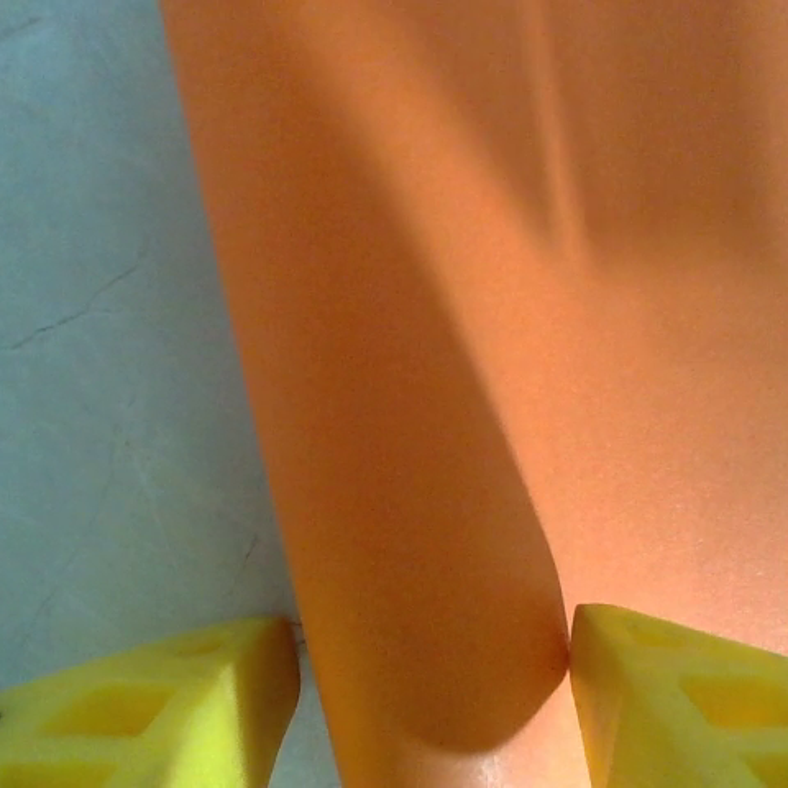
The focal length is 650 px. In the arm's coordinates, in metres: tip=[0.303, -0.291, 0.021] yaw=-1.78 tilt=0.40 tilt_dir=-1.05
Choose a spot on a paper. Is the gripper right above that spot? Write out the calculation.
Paper: pixel (509, 329)
Spot straight below the gripper: (423, 640)
Error right in the picture ≈ 0.012 m
Error up in the picture ≈ 0.044 m
Picture right, in the arm's axes = (cos(yaw), sin(yaw)) = (cos(-1.78), sin(-1.78)) = (-0.208, -0.978)
Picture up, in the arm's axes = (-sin(yaw), cos(yaw)) = (0.978, -0.208)
Move = error right × picture right + error up × picture up = 0.012 × (-0.208, -0.978) + 0.044 × (0.978, -0.208) = (0.041, -0.021) m
Goal = tip + move = (0.303, -0.291) + (0.041, -0.021) = (0.344, -0.312) m
Length of the move = √(0.041² + (-0.021)²) = 0.046 m
Lined up (within 0.02 m)? 0.046 ≥ 0.02, so no
